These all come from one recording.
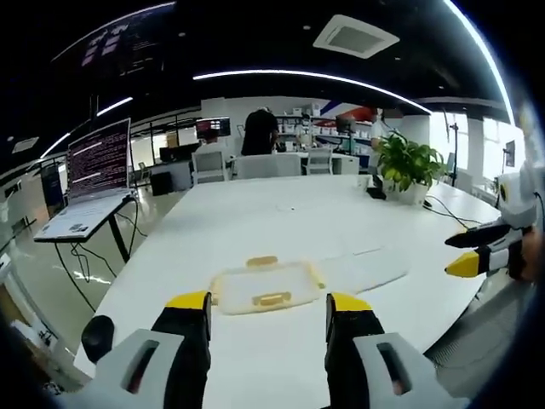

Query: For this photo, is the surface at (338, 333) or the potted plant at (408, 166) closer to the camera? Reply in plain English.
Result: The surface at (338, 333), I think.
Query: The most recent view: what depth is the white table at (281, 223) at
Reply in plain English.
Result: Roughly 551 mm from the viewpoint.
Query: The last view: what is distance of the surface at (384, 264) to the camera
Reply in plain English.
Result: 329 mm.
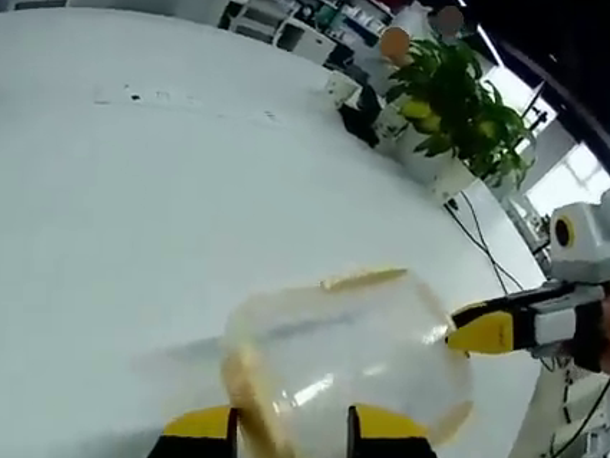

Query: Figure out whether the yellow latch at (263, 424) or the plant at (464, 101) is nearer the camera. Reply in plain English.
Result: The nearer one is the yellow latch.
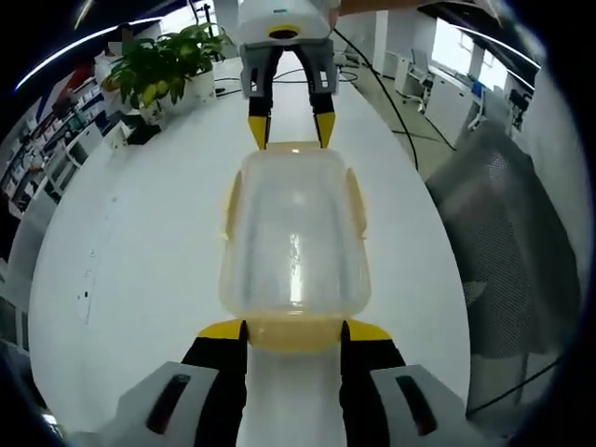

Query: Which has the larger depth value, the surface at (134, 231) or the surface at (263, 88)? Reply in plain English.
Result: The farther one is the surface at (134, 231).
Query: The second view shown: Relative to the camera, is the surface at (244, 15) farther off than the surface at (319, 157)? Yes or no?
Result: Yes.
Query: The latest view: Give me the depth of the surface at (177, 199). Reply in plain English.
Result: I'd estimate 271 mm.
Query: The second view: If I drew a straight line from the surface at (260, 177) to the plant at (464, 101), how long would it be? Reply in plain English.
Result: Just about 458 mm.
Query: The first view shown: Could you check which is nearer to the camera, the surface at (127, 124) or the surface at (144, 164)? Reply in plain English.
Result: Going with the surface at (127, 124).
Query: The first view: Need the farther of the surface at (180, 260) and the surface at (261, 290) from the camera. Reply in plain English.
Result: The surface at (180, 260) is more distant.
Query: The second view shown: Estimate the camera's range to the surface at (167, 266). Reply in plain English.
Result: The surface at (167, 266) sits about 195 mm away.
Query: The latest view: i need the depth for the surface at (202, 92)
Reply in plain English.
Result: Close to 428 mm.
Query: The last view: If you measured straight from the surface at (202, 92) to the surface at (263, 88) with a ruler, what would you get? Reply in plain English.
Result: I'd say 445 mm.
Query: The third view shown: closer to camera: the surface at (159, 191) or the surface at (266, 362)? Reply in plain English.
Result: Pretty sure it's the surface at (266, 362).
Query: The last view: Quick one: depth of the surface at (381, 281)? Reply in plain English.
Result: About 199 mm.
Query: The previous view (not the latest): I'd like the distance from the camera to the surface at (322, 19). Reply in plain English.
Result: It's about 3343 mm away.
